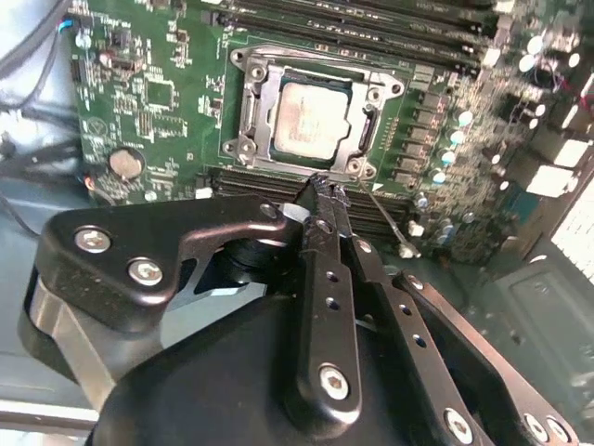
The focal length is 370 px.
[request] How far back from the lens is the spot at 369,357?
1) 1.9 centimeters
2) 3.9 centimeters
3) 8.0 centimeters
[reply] 3
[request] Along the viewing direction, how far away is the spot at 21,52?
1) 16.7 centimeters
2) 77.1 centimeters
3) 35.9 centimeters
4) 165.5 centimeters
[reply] 1
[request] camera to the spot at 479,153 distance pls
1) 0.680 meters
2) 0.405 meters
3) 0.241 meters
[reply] 3
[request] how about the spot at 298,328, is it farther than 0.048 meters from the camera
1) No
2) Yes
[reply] 2
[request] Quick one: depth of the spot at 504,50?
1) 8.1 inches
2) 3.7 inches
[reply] 1
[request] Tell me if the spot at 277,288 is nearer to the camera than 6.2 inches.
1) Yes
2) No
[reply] 1
